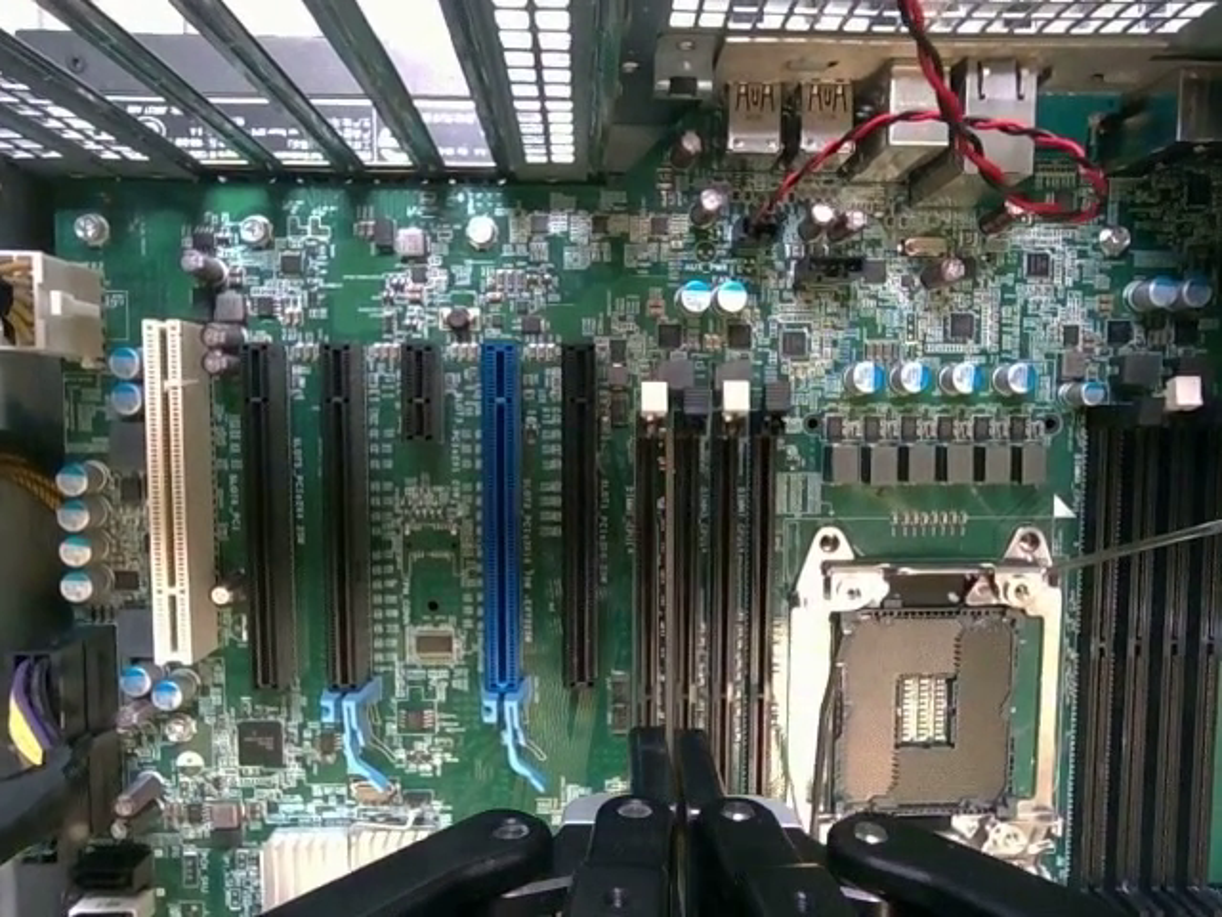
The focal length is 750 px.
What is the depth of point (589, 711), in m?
0.207
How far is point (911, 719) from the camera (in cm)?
20.9
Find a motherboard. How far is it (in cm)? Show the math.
Pixel: (468, 482)
Edge pixels: (63, 550), (1084, 506)
Span in pixels = √((1084 - 63)² + (550 - 506)²) = 1022 px
Real span ≈ 27.2 cm
Distance from the camera = focal length × real span / span in pixels = 750 × 27.2 / 1022 = 20.0 cm
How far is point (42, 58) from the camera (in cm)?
13.3
